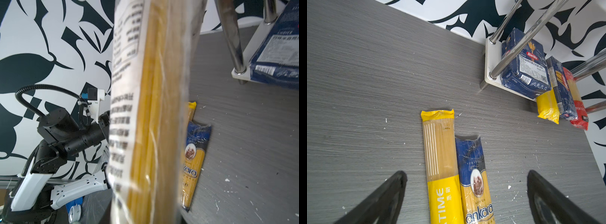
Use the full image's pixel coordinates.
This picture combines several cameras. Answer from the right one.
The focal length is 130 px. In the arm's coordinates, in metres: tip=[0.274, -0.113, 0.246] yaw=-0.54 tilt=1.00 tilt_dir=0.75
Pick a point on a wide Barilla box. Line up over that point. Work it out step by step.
Wide Barilla box: at (528, 71)
Spot straight below the gripper: (423, 177)
Offset right in the picture ≈ 0.249 m
Offset up in the picture ≈ 0.263 m
Picture right, in the arm's axes = (cos(yaw), sin(yaw)) = (cos(-0.54), sin(-0.54)) = (0.858, -0.514)
Picture up, in the arm's axes = (-sin(yaw), cos(yaw)) = (0.514, 0.858)
Move = offset right · picture right + offset up · picture up = 0.249 · (0.858, -0.514) + 0.263 · (0.514, 0.858) = (0.349, 0.098) m
Target = tip + move = (0.274, -0.113) + (0.349, 0.098) = (0.623, -0.015) m
Distance to move = √(0.349² + 0.098²) = 0.362 m
Lined up before moving (within 0.02 m)? 0.362 ≥ 0.02, so no
